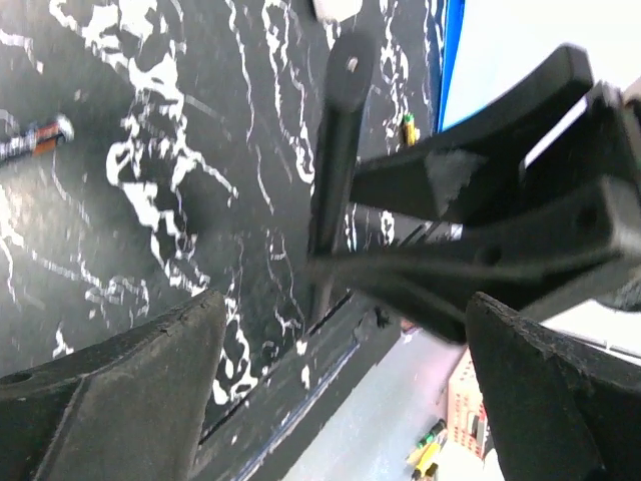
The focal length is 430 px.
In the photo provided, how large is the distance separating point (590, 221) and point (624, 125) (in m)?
0.041

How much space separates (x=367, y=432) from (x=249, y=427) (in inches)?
9.79

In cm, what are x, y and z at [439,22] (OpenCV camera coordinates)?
(13.5, -24.7, 48.3)

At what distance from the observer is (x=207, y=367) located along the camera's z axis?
13.7 cm

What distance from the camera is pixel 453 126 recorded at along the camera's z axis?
0.182m

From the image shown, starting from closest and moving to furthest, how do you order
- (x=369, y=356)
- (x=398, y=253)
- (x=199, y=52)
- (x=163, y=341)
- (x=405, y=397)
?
(x=163, y=341) → (x=398, y=253) → (x=199, y=52) → (x=369, y=356) → (x=405, y=397)

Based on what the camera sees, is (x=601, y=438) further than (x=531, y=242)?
No

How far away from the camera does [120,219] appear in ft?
0.790

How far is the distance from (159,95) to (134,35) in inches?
1.22

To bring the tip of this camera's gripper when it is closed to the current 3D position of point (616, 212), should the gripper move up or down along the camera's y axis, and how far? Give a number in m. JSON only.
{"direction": "up", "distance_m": 0.027}

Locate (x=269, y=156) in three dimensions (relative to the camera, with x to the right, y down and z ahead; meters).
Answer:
(-0.036, -0.061, 0.320)

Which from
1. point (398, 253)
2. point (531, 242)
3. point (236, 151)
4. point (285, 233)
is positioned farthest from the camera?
point (285, 233)

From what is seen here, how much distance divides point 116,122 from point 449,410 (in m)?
0.818

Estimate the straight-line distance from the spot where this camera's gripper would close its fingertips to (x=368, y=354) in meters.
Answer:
0.388

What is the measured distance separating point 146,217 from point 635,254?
0.233 metres

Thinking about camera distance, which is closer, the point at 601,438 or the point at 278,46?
the point at 601,438

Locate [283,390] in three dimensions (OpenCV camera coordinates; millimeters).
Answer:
(-33, 138, 400)

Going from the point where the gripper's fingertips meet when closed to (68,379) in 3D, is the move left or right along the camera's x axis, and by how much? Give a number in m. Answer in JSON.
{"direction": "left", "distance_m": 0.052}

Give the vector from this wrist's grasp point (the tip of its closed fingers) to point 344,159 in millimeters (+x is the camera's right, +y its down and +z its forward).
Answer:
(0, -45, -8)

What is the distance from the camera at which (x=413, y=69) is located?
0.458m

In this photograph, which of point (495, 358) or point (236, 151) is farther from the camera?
point (236, 151)

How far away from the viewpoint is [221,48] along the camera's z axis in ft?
0.878

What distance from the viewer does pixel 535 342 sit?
0.094 m

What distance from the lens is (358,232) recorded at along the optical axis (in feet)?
1.441

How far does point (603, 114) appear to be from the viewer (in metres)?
0.144

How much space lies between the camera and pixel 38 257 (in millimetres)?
213

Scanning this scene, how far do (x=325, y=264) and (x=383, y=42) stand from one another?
30.1cm
